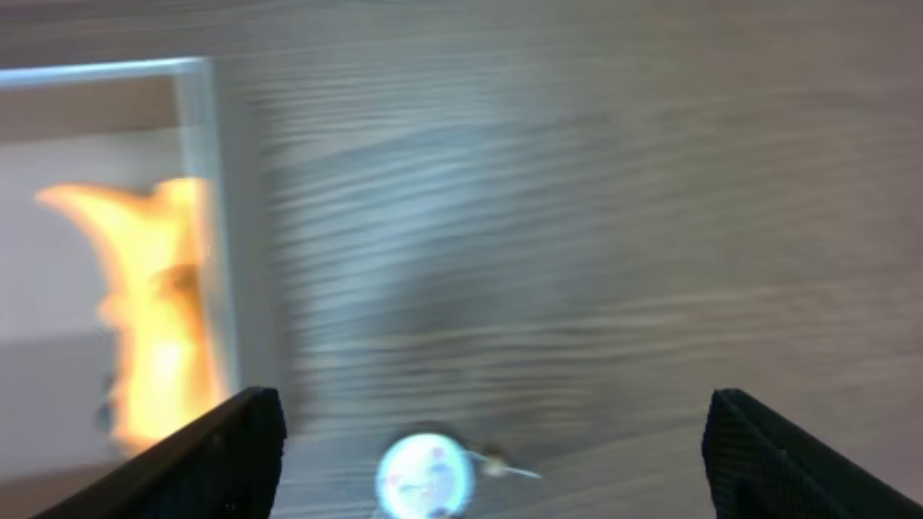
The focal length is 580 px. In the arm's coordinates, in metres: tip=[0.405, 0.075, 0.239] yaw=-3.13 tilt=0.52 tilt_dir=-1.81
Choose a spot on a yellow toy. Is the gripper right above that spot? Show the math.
Yellow toy: at (152, 313)
Spot straight below the gripper: (427, 303)
Gap right in the picture ≈ -0.126 m
Gap up in the picture ≈ 0.001 m
Picture right, in the arm's axes = (cos(yaw), sin(yaw)) = (cos(-3.13), sin(-3.13)) = (-1.000, -0.012)
Picture up, in the arm's axes = (-sin(yaw), cos(yaw)) = (0.012, -1.000)
Move = gap right × picture right + gap up × picture up = -0.126 × (-1.000, -0.012) + 0.001 × (0.012, -1.000) = (0.126, 0.001) m
New position = tip + move = (0.405, 0.075) + (0.126, 0.001) = (0.531, 0.076) m
Distance to move = √(0.126² + 0.001²) = 0.126 m
Lined up (within 0.02 m)? 0.126 ≥ 0.02, so no
